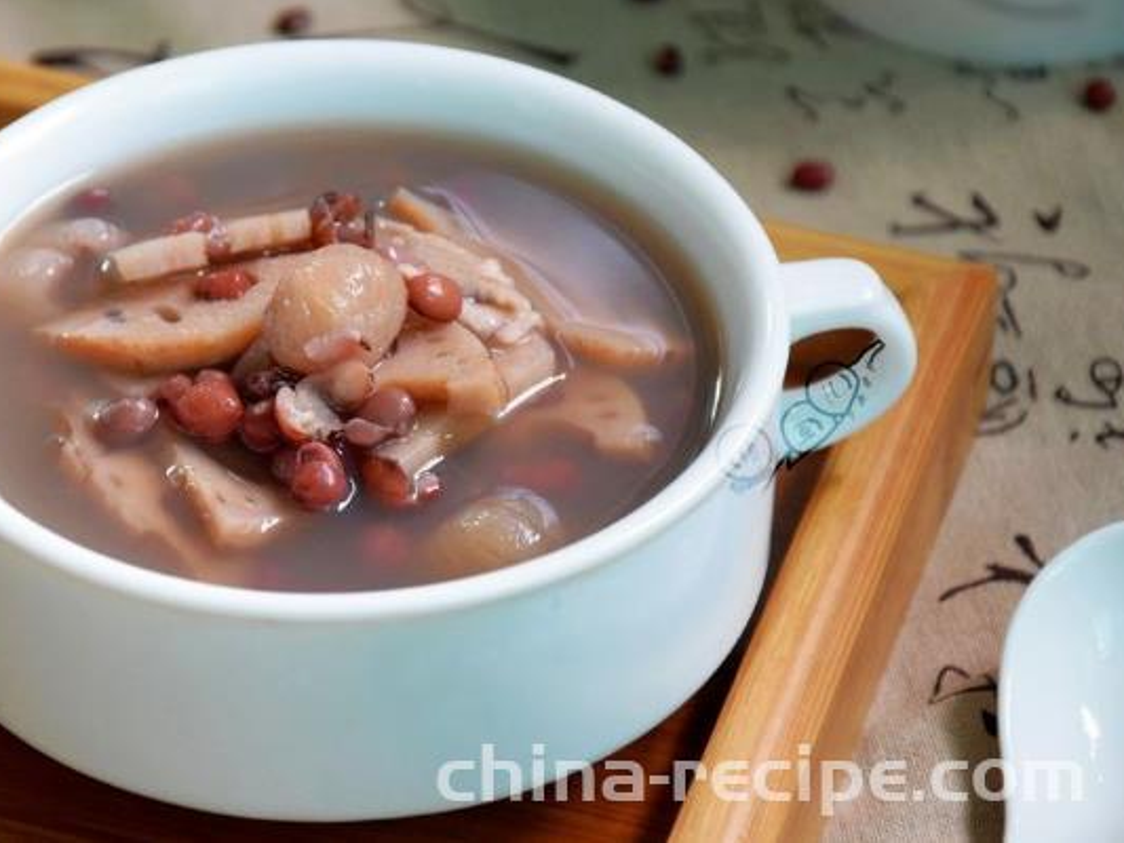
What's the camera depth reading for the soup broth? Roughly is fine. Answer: 49 cm.
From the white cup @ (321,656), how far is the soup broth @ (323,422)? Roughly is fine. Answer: 5 cm.
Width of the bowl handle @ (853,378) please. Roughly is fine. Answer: 2 cm.
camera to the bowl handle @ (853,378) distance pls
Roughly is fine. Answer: 52 cm.
